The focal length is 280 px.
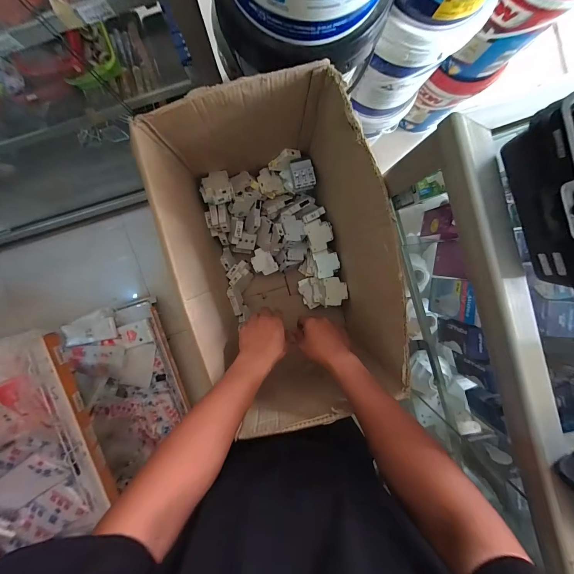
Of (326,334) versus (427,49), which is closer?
(326,334)

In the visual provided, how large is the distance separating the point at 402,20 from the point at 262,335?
0.713m

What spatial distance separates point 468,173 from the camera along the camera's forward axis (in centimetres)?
27.4

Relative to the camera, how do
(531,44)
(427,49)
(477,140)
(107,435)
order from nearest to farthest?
(477,140) → (427,49) → (107,435) → (531,44)

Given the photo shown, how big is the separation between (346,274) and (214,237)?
37.9cm

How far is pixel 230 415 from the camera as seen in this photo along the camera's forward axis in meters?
0.387

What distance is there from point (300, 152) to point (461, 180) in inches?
20.94

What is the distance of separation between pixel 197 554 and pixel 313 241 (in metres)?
0.651

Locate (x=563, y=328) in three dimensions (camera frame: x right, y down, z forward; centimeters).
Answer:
(35.9, 5.4, 37.0)

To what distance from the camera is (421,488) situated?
30.2 cm

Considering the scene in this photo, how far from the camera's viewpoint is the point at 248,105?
478mm

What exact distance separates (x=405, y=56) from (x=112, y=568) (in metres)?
0.966

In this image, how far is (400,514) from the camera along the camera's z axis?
0.287 m

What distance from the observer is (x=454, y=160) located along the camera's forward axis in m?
0.283

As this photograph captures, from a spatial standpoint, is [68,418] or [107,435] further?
[107,435]

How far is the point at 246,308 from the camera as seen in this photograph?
2.863 ft

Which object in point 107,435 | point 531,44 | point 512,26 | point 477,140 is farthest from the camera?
point 531,44

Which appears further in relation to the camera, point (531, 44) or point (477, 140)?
point (531, 44)

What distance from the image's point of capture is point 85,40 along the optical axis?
634 millimetres

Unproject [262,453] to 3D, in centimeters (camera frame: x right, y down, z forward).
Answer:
(-3.6, 23.8, 40.8)

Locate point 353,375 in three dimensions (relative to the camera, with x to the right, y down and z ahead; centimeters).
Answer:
(10.3, 13.6, 43.8)

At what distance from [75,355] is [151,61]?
44.88 inches

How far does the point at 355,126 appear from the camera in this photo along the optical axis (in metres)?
0.441
